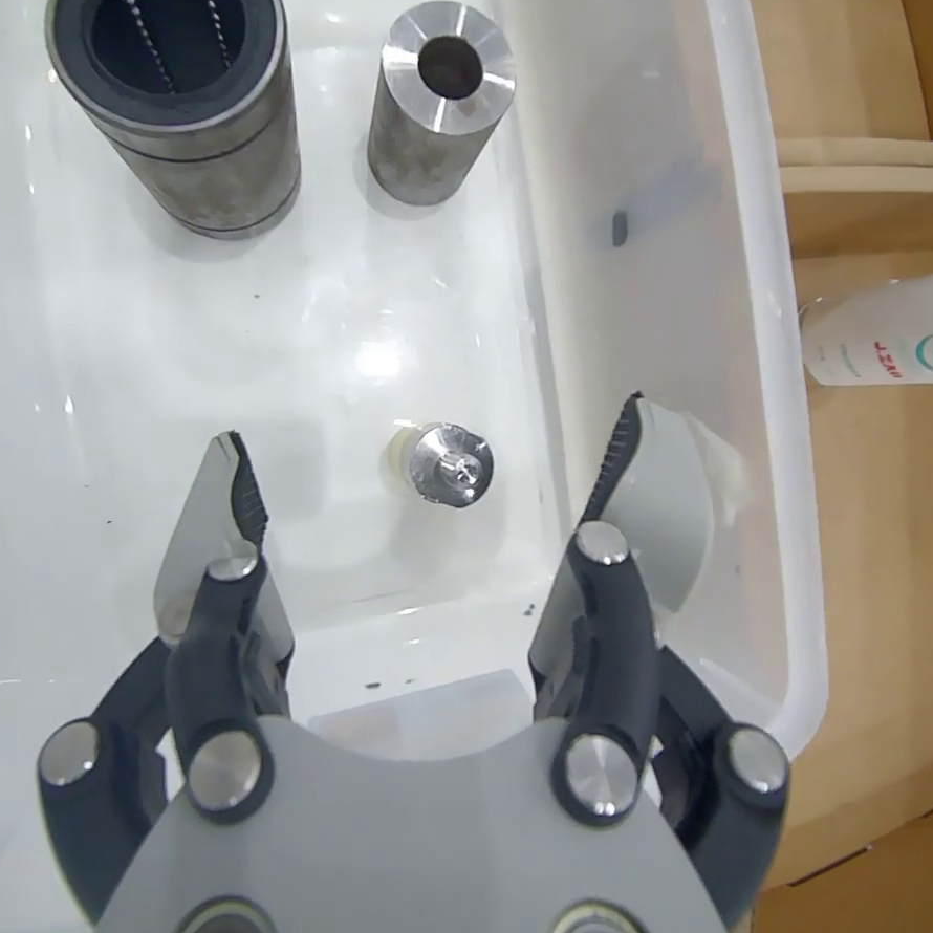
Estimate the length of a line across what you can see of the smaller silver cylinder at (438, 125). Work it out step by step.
Physical size ≈ 6.0 cm
Edge pixels: (426, 205), (459, 2)
Size in pixels = √((459 - 426)² + (205 - 2)²) = 206 px
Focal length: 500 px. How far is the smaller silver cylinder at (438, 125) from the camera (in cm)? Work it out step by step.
Distance from the camera = focal length × physical size / size in pixels = 500 × 6.0 / 206 = 14.6 cm
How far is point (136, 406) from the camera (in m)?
0.171
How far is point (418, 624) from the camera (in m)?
0.194
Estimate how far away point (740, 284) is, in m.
0.104
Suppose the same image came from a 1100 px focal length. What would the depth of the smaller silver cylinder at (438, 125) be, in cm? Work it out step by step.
Distance from the camera = focal length × physical size / size in pixels = 1100 × 6.0 / 206 = 32.0 cm
